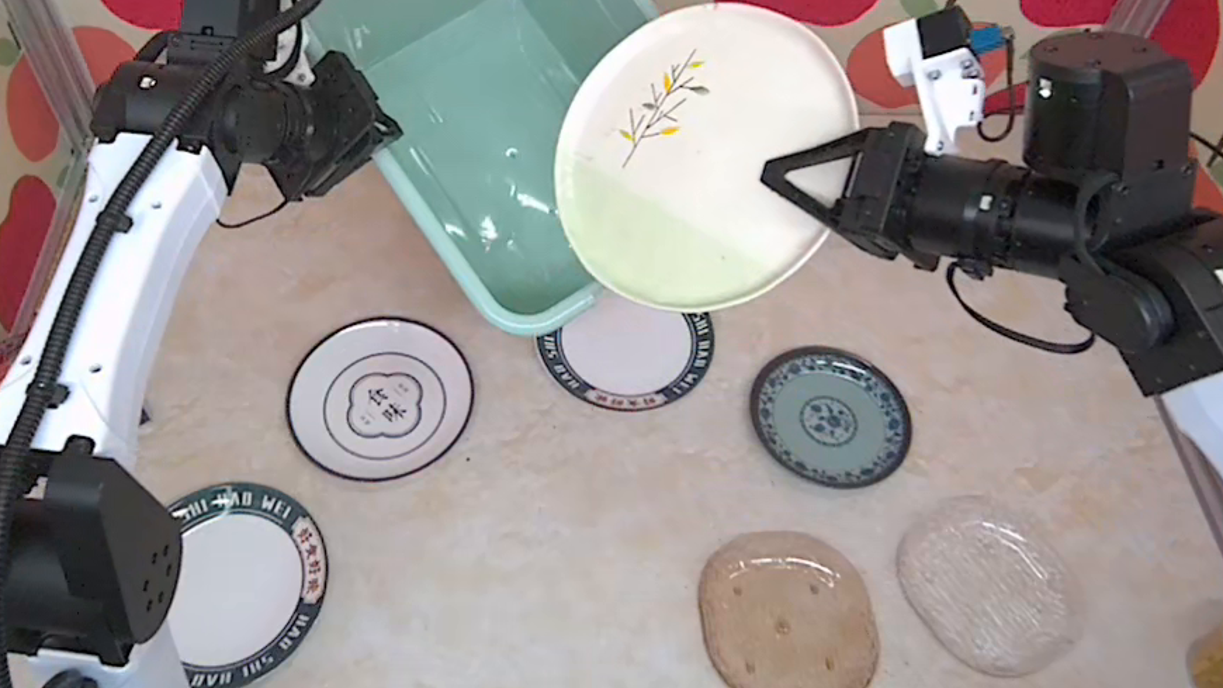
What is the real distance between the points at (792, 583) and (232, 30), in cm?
64.7
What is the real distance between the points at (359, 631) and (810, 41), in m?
0.594
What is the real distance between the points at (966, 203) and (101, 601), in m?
0.477
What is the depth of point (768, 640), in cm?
85.8
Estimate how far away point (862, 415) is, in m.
0.985
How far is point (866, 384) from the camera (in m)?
1.004
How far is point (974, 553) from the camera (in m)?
0.903
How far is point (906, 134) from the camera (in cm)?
55.8
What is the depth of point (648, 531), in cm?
91.8
